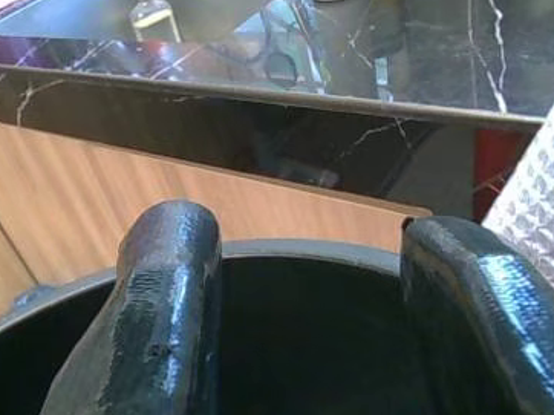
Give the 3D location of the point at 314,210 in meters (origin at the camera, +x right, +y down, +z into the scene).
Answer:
(0.035, 0.002, 0.594)

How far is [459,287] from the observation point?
77 millimetres

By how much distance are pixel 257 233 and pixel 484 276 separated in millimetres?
615

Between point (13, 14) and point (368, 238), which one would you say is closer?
point (368, 238)

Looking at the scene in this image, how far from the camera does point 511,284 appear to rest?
2.83 inches

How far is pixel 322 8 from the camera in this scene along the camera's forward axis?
633 millimetres

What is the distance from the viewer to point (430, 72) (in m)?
0.463

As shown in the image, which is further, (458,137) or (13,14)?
(13,14)

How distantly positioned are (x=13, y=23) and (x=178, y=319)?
958 mm

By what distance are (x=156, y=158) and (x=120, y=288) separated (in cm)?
68.9

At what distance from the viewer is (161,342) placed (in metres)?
0.064

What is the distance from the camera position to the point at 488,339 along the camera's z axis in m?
0.069

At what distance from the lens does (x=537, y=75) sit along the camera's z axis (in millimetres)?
413

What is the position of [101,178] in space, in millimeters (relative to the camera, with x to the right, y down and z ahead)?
(-241, -41, 849)

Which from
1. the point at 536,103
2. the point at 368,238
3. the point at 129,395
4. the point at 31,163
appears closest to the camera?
the point at 129,395

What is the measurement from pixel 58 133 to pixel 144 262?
828mm

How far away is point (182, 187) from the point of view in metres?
0.748

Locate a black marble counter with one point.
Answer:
(415,26)
